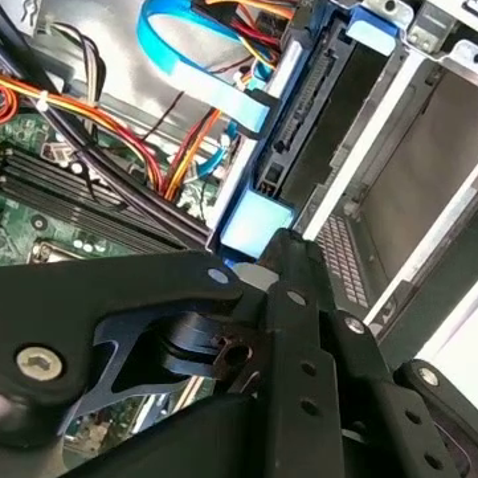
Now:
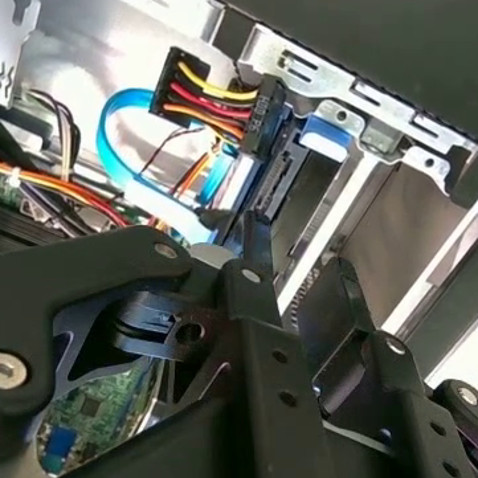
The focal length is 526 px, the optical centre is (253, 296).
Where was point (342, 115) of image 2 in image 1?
[390, 5]
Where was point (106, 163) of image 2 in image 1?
[150, 50]
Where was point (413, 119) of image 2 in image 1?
[466, 3]
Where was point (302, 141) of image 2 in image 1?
[348, 33]
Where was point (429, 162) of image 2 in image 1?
[477, 57]
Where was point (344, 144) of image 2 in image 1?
[393, 35]
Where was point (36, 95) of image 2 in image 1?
[61, 28]
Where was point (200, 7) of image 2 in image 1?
out of view
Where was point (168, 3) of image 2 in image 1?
out of view
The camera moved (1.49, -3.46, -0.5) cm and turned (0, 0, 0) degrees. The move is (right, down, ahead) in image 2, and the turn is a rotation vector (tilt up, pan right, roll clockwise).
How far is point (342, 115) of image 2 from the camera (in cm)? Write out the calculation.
Match in image 1: (390, 5)
Lens distortion: small
Corrected for the turn = (390, 5) rotated by (0, 0, 0) degrees = (390, 5)
Disparity in y = 5 − 115 = -110 px
Pixels from centre = 5 − 296 = -291 px
Depth = (focal length × move down − pixels from centre × move ahead) / disparity = (526 × (-3.46) − (-291) × (-0.5)) / (-110) = (-1819.96 − 145.5) / (-110) = -1965.46 / (-110) = 17.9 cm
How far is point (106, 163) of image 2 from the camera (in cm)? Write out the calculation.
Match in image 1: (150, 50)
Lens distortion: small
Corrected for the turn = (150, 50) rotated by (0, 0, 0) degrees = (150, 50)
Disparity in y = 50 − 163 = -113 px
Pixels from centre = 50 − 296 = -246 px
Depth = (focal length × move down − pixels from centre × move ahead) / disparity = (526 × (-3.46) − (-246) × (-0.5)) / (-113) = (-1819.96 − 123) / (-113) = -1942.96 / (-113) = 17.2 cm
